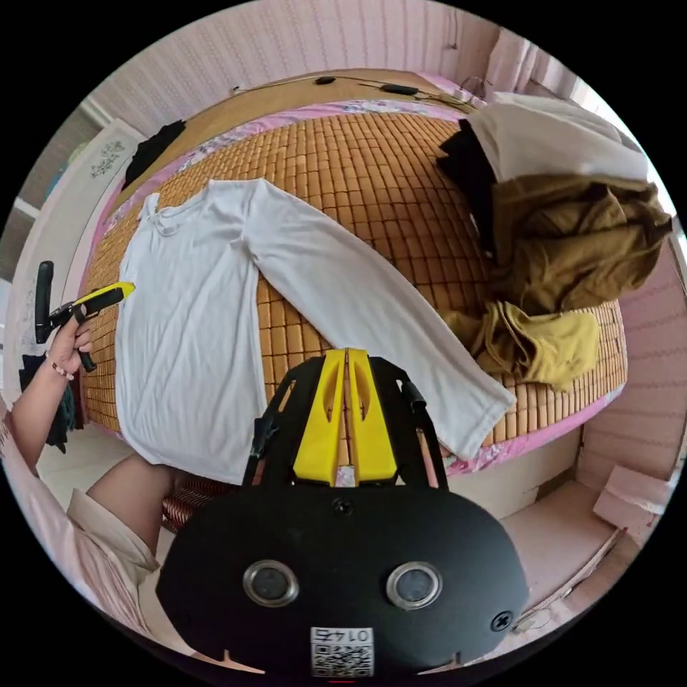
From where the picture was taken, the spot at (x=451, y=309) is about 0.285 m away.
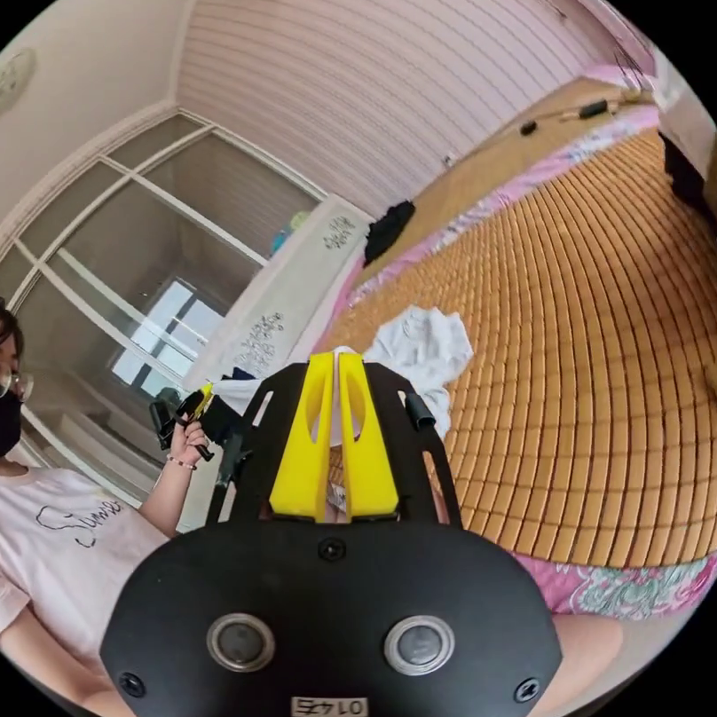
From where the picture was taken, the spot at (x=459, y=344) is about 0.561 m away.
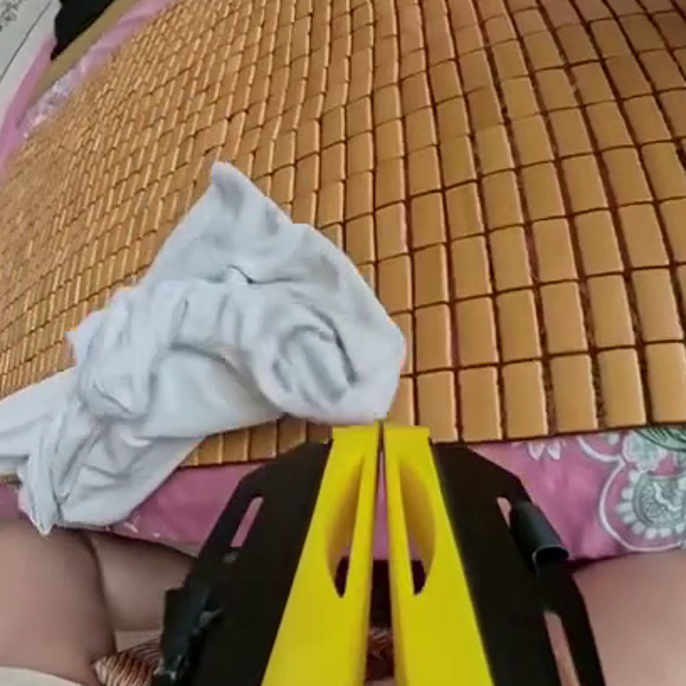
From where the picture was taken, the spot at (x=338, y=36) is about 0.450 m away.
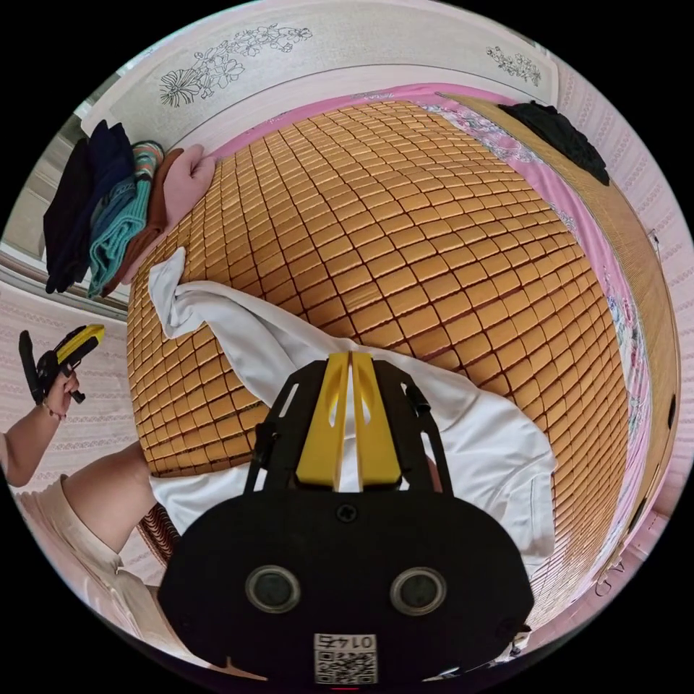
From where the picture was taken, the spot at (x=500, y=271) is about 0.192 m away.
